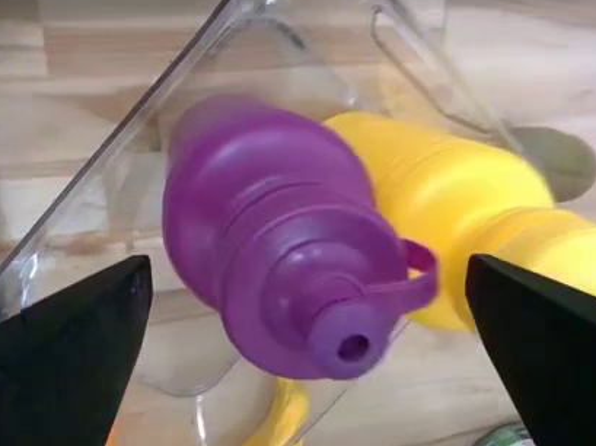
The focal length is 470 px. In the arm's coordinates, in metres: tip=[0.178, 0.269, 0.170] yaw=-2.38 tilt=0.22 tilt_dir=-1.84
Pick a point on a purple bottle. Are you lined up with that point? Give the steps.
Purple bottle: pixel (273, 258)
Spot straight below the gripper: (312, 271)
Error right in the picture ≈ -0.009 m
Error up in the picture ≈ 0.005 m
Picture right, in the arm's axes = (cos(yaw), sin(yaw)) = (cos(-2.38), sin(-2.38)) = (-0.724, -0.690)
Picture up, in the arm's axes = (-sin(yaw), cos(yaw)) = (0.690, -0.724)
Move = error right × picture right + error up × picture up = -0.009 × (-0.724, -0.690) + 0.005 × (0.690, -0.724) = (0.010, 0.003) m
Target = tip + move = (0.178, 0.269) + (0.010, 0.003) = (0.188, 0.272) m
Length of the move = √(0.010² + 0.003²) = 0.010 m
Lined up (within 0.02 m)? 0.010 < 0.02, so yes
